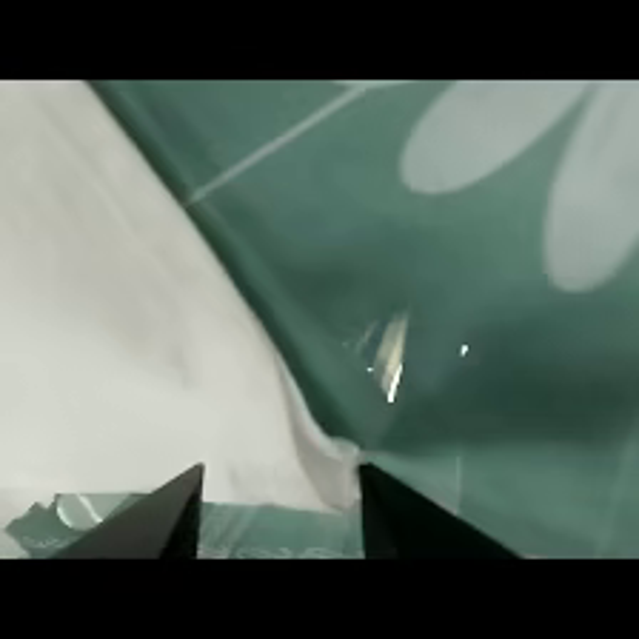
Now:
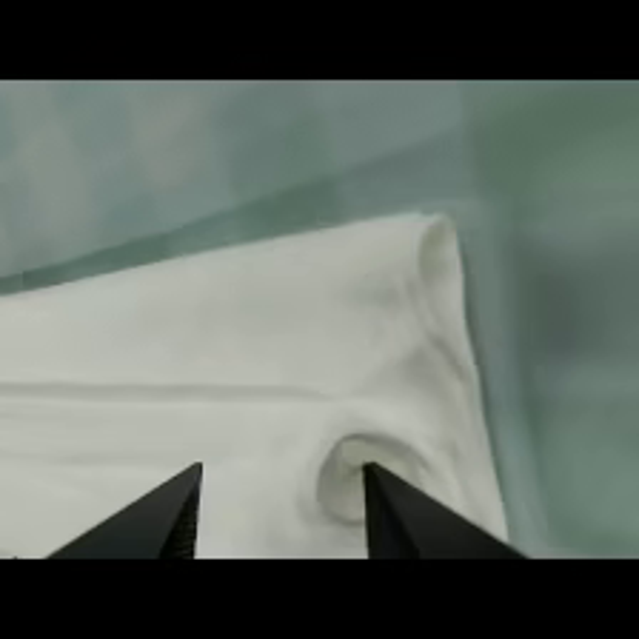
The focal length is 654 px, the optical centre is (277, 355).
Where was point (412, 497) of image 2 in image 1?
on the gripper
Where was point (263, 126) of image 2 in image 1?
out of view
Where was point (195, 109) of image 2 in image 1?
out of view
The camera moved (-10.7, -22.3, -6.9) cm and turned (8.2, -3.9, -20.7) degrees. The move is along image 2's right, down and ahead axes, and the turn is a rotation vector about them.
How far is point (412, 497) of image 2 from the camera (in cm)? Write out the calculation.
Same point in image 1: it moves with the camera, so can't triangulate
Estimated depth: about 16.6 cm
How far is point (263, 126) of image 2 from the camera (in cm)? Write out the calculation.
Same point in image 1: out of view, so can't triangulate
Estimated depth: about 18.7 cm
